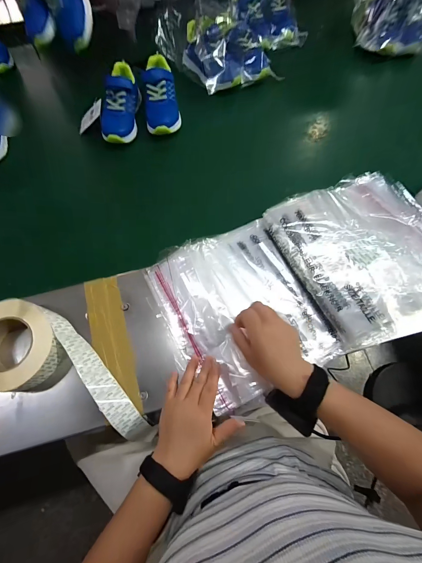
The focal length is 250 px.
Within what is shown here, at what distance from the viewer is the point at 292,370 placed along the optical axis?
0.308m

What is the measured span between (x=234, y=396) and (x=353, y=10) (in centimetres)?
106.1

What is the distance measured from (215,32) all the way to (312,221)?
0.505m

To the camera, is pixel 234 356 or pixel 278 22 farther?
pixel 278 22

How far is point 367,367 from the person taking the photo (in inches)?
43.50

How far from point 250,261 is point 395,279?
0.726 feet

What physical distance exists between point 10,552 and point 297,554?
162.6 centimetres

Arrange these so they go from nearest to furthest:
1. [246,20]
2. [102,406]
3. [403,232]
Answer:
1. [102,406]
2. [403,232]
3. [246,20]

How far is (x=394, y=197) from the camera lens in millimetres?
501

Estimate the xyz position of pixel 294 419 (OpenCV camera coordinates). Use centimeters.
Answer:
(11.2, 18.8, 32.5)

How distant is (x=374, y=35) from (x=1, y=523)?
7.289ft

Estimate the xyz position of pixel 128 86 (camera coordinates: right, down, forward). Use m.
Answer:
(-0.175, -0.403, 0.573)

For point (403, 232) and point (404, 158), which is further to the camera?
point (404, 158)

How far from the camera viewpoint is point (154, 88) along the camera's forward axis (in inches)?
22.74

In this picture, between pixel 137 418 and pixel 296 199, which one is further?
pixel 296 199

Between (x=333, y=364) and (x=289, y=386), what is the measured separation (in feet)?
2.511

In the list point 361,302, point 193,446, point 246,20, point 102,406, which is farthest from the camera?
point 246,20

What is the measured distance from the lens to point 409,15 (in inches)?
27.23

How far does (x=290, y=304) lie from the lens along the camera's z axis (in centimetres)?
42.3

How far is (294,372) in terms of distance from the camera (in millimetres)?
308

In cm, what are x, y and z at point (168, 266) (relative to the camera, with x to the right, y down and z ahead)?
(-7.5, -2.1, 44.4)

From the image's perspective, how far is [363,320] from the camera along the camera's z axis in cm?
38.8

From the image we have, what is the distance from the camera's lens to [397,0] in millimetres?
699
